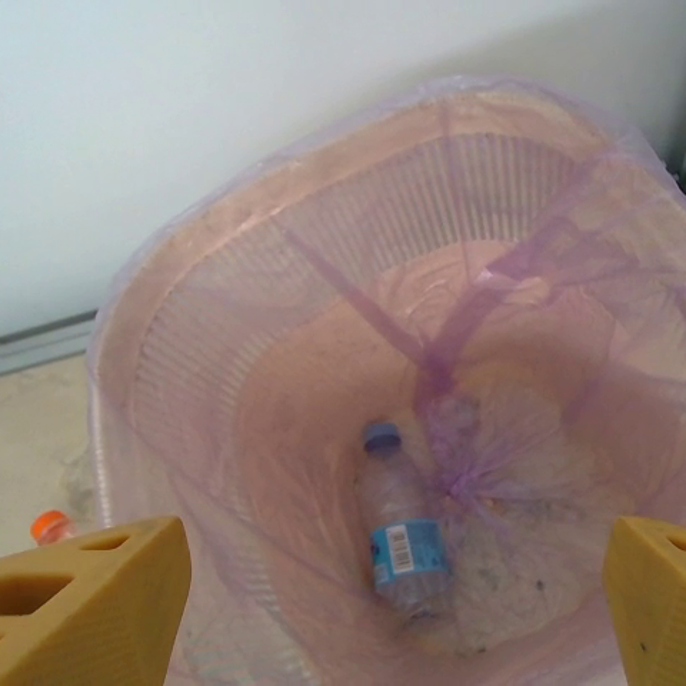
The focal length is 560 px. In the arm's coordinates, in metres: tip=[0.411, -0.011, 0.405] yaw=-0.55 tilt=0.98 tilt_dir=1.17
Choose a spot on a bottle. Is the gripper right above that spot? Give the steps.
Bottle: at (406, 539)
Spot straight below the gripper: (513, 623)
Gap right in the image: about -0.066 m
Gap up in the image: about 0.052 m
Image right, in the arm's axes = (cos(yaw), sin(yaw)) = (cos(-0.55), sin(-0.55)) = (0.853, -0.523)
Image up, in the arm's axes = (-sin(yaw), cos(yaw)) = (0.523, 0.853)
Move = gap right * image right + gap up * image up = -0.066 * (0.853, -0.523) + 0.052 * (0.523, 0.853) = (-0.029, 0.079) m
Target = tip + move = (0.411, -0.011) + (-0.029, 0.079) = (0.382, 0.068) m
Length of the move = sqrt((-0.029)^2 + 0.079^2) = 0.084 m
Lined up (within 0.02 m)? 0.084 >= 0.02, so no
